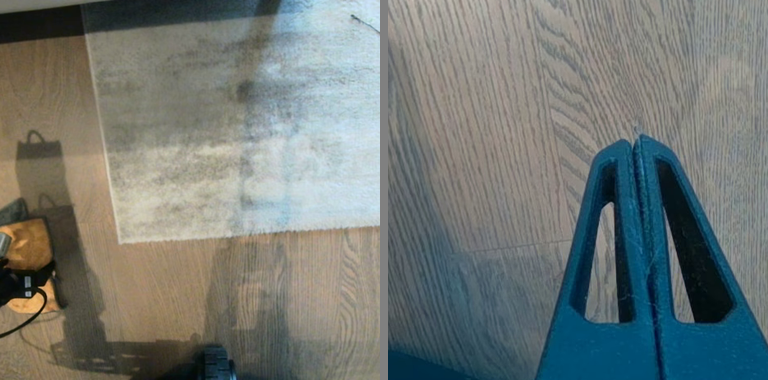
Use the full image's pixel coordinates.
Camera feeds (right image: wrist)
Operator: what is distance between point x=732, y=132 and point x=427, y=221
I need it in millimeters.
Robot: about 292 millimeters
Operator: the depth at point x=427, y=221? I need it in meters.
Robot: about 0.506 meters
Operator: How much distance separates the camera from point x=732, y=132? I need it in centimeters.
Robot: about 45.0 centimeters
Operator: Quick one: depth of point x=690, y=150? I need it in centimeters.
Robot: about 46.1 centimeters
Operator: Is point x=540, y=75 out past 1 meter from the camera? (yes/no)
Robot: no
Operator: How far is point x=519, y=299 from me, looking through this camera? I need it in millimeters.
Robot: about 539 millimeters
